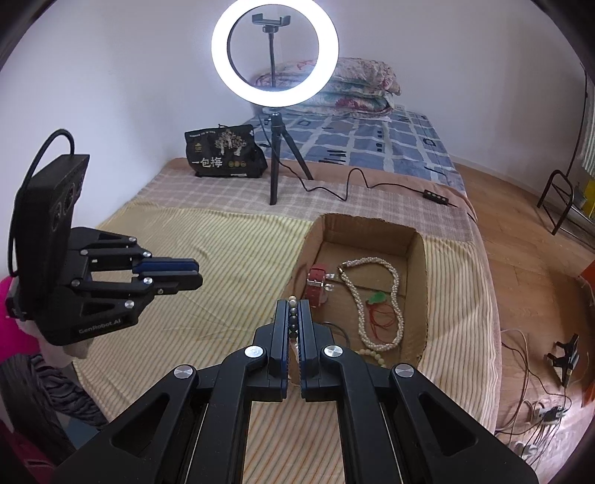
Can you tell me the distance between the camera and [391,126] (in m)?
0.932

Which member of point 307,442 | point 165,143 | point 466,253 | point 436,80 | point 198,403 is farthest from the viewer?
point 436,80

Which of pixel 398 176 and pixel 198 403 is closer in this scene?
pixel 198 403

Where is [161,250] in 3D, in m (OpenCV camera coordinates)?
(-0.277, 0.007, 0.429)

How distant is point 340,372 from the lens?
6.7cm

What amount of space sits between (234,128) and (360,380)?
0.595 metres

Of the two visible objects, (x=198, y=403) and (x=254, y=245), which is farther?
(x=254, y=245)

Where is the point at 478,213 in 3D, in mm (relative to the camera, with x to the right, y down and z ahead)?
(1006, -184, 925)

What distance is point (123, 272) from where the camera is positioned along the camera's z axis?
1.290ft

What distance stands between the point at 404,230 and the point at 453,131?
1.496m

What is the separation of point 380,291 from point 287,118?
102.1 cm

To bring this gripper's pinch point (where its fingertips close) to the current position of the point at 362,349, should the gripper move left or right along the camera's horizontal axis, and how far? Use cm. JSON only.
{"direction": "right", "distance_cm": 8.8}

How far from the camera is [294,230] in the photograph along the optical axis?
1.410ft

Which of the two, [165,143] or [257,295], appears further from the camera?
[165,143]

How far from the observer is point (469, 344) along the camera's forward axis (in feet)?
0.792

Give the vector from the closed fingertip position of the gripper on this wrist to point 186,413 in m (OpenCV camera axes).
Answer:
(-0.033, 0.014, -0.079)

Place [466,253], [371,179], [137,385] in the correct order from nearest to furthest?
[137,385] < [466,253] < [371,179]

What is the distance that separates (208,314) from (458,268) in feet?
1.415

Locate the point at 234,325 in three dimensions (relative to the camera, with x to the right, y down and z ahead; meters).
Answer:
(-0.084, 0.113, 0.310)

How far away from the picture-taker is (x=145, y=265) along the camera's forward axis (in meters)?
0.161

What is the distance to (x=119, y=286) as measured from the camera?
12.7 centimetres

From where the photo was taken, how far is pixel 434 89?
40.06 inches

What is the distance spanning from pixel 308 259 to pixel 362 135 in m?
0.727

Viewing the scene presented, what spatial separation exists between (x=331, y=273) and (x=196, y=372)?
30.1 cm

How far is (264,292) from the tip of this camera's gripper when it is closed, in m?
0.222

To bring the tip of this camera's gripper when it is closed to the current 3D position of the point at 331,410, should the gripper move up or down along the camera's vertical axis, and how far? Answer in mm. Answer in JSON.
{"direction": "down", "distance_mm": 158}

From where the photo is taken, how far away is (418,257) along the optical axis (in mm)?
304
